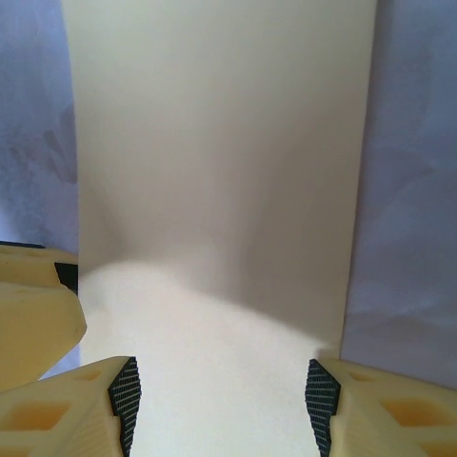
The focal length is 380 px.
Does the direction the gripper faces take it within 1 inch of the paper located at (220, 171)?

Nope

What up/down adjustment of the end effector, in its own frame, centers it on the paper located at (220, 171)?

0.045 m up

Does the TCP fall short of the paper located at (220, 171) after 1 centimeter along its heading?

Yep

